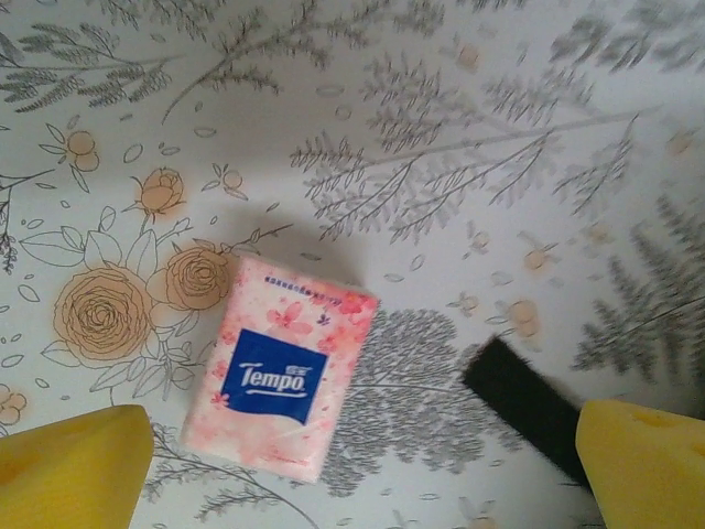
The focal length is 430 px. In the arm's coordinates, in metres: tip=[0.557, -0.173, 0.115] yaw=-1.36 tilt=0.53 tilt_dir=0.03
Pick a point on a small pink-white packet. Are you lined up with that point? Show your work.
Small pink-white packet: at (268, 402)
Spot straight below the gripper: (345, 371)
Offset right in the image ≈ -0.028 m
Offset up in the image ≈ -0.010 m
Image right, in the arm's axes = (cos(yaw), sin(yaw)) = (cos(-1.36), sin(-1.36)) = (0.209, -0.978)
Image up, in the arm's axes = (-sin(yaw), cos(yaw)) = (0.978, 0.209)
Move = offset right × image right + offset up × image up = -0.028 × (0.209, -0.978) + (-0.010) × (0.978, 0.209) = (-0.016, 0.025) m
New position = tip + move = (0.557, -0.173) + (-0.016, 0.025) = (0.541, -0.148) m
Distance to move = √((-0.016)² + 0.025²) = 0.030 m
Lined up (within 0.02 m)? 0.030 ≥ 0.02, so no
